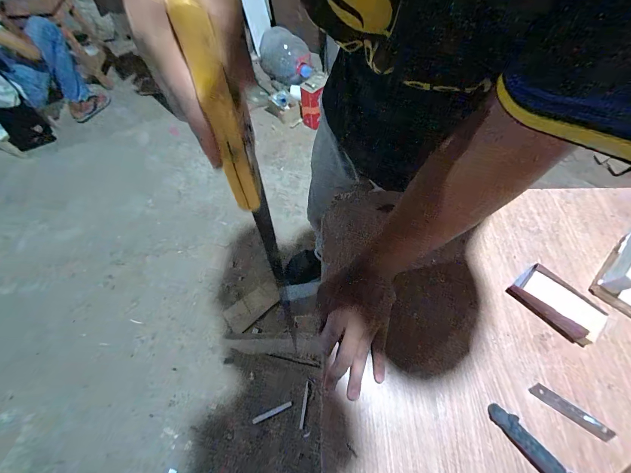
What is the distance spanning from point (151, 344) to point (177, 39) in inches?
47.86

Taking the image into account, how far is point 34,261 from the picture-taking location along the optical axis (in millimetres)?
1234

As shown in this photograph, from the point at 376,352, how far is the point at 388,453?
112mm

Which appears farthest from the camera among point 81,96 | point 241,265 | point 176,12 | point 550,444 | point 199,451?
point 81,96

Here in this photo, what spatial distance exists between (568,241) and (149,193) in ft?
5.598

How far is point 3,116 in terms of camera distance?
142.6 cm

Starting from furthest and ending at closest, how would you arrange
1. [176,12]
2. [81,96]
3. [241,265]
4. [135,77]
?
[135,77] → [81,96] → [241,265] → [176,12]

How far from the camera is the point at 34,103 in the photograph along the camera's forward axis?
1.506 meters

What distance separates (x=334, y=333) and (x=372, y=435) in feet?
2.492

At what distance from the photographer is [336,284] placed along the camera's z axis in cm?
118.1

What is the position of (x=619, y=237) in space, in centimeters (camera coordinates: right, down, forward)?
(49.4, 0.2, 45.4)

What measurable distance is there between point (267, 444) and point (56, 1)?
103.66 inches

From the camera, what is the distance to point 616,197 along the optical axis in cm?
48.4

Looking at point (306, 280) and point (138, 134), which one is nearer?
point (306, 280)

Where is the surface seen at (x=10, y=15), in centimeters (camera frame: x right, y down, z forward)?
(-154.2, -112.1, 141.6)

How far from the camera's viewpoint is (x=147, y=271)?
4.154ft

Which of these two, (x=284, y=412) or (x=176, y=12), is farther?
(x=284, y=412)

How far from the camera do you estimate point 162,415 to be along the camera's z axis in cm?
98.9

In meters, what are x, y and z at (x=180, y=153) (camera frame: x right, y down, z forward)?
(-0.763, -0.468, 1.575)

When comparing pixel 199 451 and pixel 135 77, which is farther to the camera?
pixel 135 77

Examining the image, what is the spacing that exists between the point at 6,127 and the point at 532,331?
2.320 metres

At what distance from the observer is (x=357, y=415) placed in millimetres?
353

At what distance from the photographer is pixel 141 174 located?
5.290ft
